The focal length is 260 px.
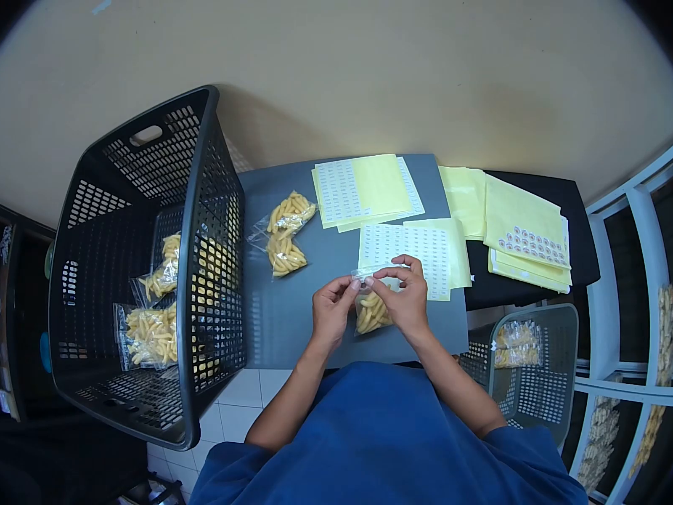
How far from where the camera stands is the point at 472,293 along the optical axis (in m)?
0.58

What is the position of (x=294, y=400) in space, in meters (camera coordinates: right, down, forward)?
(-0.067, 0.239, 0.365)

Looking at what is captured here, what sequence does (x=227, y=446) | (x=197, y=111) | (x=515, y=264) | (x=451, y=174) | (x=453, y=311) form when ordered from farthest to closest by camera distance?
(x=451, y=174) → (x=515, y=264) → (x=453, y=311) → (x=197, y=111) → (x=227, y=446)

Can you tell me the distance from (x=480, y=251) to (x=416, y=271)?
11.73 inches

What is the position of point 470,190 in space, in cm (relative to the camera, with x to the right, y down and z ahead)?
(38.0, -17.9, 64.8)

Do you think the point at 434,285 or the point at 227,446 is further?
the point at 434,285

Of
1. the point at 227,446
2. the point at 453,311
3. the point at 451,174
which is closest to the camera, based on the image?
the point at 227,446

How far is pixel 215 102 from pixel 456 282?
584mm

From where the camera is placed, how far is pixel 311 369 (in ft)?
1.26

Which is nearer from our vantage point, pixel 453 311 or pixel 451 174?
pixel 453 311

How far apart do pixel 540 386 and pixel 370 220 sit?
0.98m

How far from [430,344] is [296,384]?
0.732 feet

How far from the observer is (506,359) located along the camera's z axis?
789mm

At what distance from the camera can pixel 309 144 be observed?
57.0cm

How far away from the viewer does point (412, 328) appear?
36.8 centimetres

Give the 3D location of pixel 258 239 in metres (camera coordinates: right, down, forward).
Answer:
(-0.174, -0.030, 0.560)

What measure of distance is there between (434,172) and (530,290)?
17.65 inches

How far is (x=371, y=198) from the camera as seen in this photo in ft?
1.94

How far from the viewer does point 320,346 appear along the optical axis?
0.39 metres

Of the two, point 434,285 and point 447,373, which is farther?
point 434,285

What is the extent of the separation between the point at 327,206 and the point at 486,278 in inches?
17.43

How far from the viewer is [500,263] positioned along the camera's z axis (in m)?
0.58

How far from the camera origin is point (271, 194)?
2.042 feet
